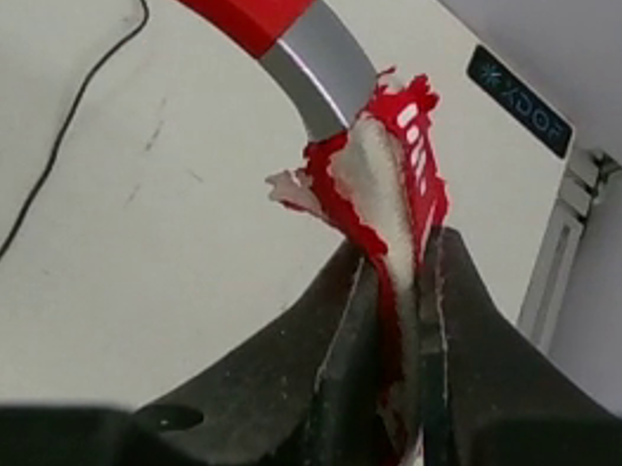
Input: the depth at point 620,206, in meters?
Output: around 0.734 meters
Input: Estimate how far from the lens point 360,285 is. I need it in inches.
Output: around 4.5 inches
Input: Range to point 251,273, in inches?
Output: around 21.4 inches
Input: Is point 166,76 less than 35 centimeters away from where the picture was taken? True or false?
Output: false
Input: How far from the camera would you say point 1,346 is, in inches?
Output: around 18.4 inches
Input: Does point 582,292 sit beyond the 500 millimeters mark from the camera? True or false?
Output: true
